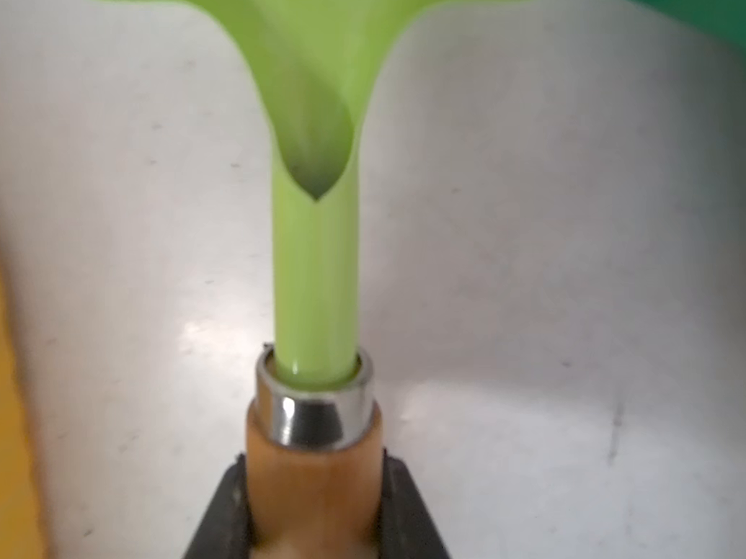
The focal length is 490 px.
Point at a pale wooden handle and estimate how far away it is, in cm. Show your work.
Location: (313, 493)
Endpoints: (253, 525), (376, 525)
Apparent size = 376 - 253 = 123 px
Physical size: about 1.9 cm
Distance = focal length * physical size / apparent size = 490 * 1.9 / 123 = 7.6 cm
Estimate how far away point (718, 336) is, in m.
0.093
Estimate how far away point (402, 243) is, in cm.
10.3
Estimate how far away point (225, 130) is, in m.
0.105
